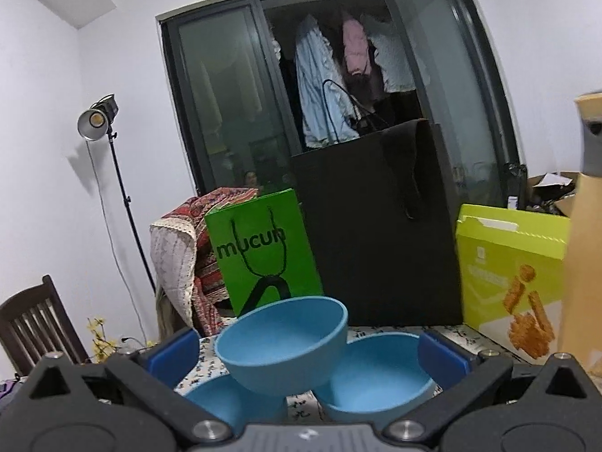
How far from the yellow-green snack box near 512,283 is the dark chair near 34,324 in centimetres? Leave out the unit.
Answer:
145.4
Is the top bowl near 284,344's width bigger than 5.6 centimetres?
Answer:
yep
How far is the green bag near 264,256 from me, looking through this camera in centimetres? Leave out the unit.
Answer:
61.1
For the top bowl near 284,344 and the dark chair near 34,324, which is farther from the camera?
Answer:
dark chair
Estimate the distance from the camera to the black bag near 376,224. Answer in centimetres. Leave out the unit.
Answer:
54.2
